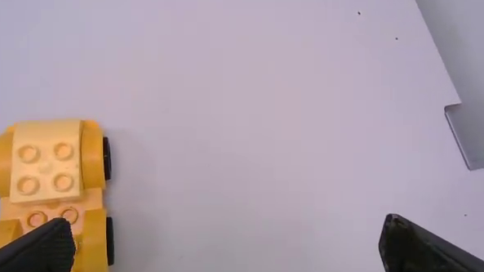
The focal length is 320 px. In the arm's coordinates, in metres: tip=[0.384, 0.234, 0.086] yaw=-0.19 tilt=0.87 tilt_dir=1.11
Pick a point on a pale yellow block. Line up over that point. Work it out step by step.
Pale yellow block: pixel (46, 167)
Where the gripper would land: (169, 239)
Offset right in the image ≈ -0.071 m
Offset up in the image ≈ 0.034 m
Image right, in the arm's axes = (cos(yaw), sin(yaw)) = (cos(-0.19), sin(-0.19)) = (0.982, -0.189)
Image up, in the arm's axes = (-sin(yaw), cos(yaw)) = (0.189, 0.982)
Move = offset right · image right + offset up · image up = -0.071 · (0.982, -0.189) + 0.034 · (0.189, 0.982) = (-0.063, 0.047) m
New position = tip + move = (0.384, 0.234) + (-0.063, 0.047) = (0.321, 0.281) m
Length of the move = √((-0.063)² + 0.047²) = 0.079 m
Lined up before moving (within 0.02 m)? 0.079 ≥ 0.02, so no
